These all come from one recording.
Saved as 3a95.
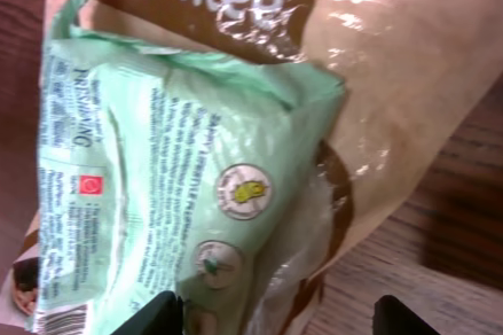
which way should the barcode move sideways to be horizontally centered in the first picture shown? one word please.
right
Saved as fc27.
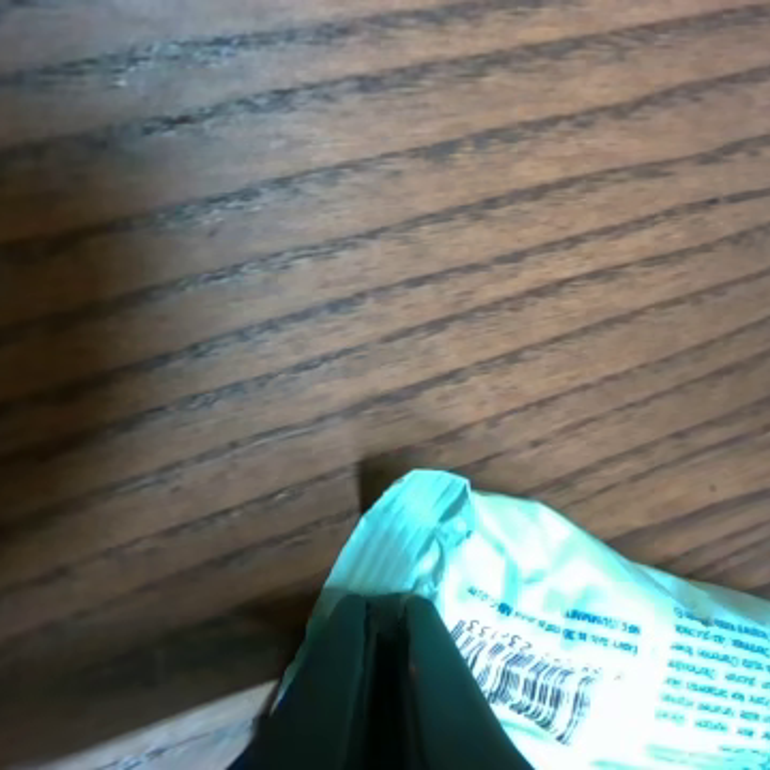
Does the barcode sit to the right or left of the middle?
right
